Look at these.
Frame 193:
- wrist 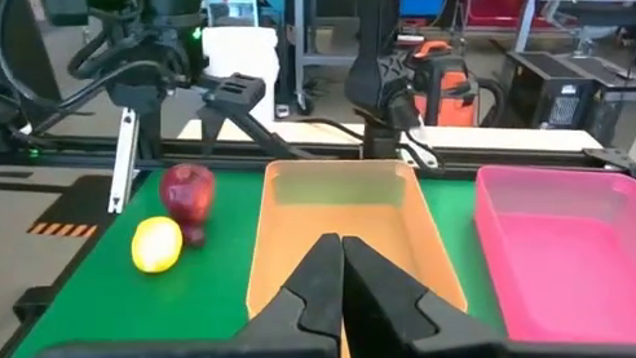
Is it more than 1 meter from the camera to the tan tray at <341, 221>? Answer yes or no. No.
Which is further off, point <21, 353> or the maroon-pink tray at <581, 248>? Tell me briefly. Probably the maroon-pink tray at <581, 248>.
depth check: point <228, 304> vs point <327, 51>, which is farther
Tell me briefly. It would be point <327, 51>.
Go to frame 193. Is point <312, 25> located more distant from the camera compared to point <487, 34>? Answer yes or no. No.
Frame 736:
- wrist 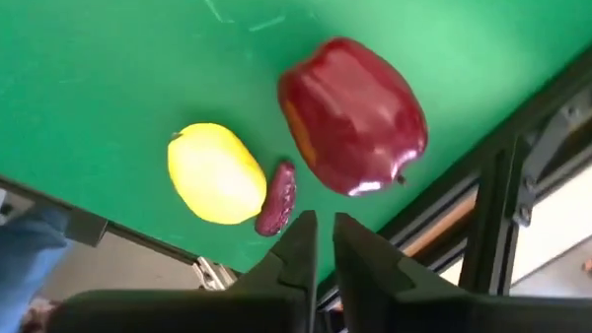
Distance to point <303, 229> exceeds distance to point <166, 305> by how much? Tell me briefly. 0.05 meters more distance.
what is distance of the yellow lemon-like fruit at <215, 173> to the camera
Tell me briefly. I'd say 0.18 meters.
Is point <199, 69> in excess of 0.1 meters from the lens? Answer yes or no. Yes.
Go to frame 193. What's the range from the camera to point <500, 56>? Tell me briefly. It's about 3.76 meters away.
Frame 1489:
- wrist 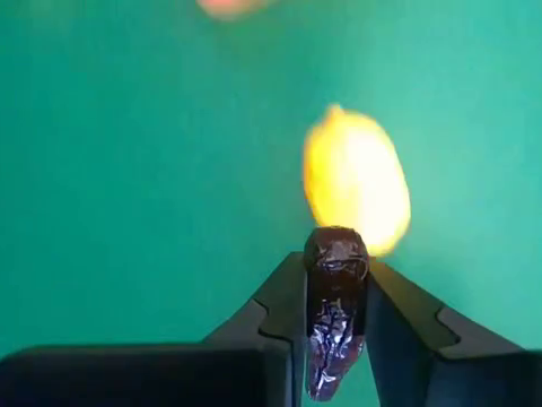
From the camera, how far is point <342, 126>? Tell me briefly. That's 0.17 meters.
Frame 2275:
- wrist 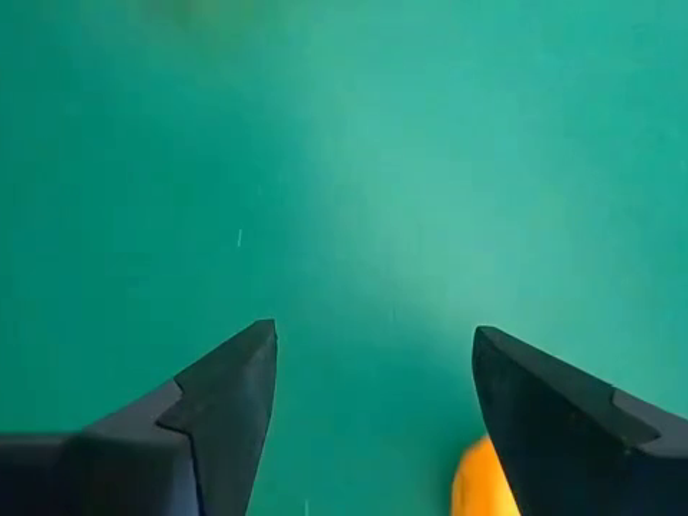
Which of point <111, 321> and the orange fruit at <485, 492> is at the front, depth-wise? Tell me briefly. The orange fruit at <485, 492>, it seems.
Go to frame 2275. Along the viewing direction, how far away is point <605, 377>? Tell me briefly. 0.24 meters, roughly.
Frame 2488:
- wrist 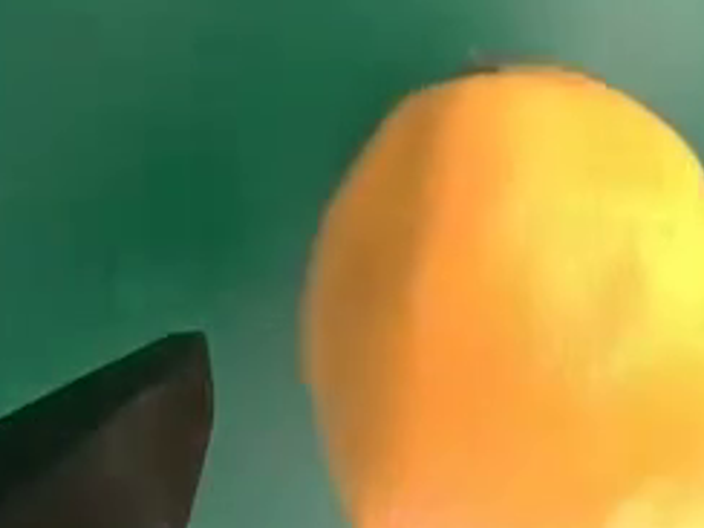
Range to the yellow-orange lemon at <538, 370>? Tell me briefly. Depth: 0.09 meters.
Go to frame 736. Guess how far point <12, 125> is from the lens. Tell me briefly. 0.20 meters.
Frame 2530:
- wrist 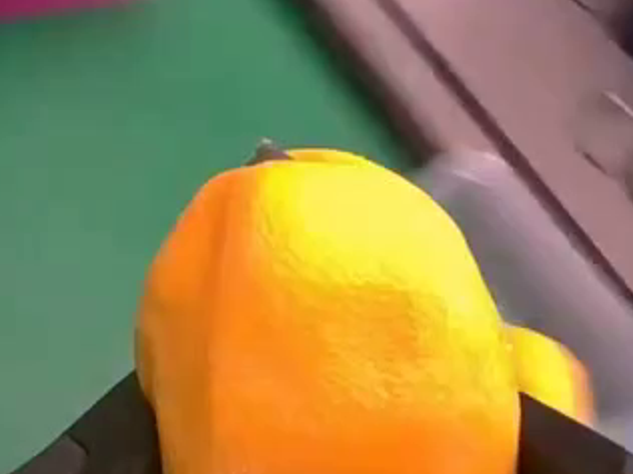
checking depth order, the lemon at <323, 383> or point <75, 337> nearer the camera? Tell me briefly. That would be the lemon at <323, 383>.
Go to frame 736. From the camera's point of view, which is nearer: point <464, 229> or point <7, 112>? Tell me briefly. Pretty sure it's point <7, 112>.
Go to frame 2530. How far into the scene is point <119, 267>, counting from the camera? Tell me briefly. About 0.35 meters.
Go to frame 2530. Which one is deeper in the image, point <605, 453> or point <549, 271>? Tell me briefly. Probably point <549, 271>.
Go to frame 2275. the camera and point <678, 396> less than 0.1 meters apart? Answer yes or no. No.
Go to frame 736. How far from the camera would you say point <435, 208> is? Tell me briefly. It's 0.24 meters away.
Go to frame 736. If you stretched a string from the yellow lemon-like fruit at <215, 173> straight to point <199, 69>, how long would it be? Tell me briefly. I'd say 0.06 meters.
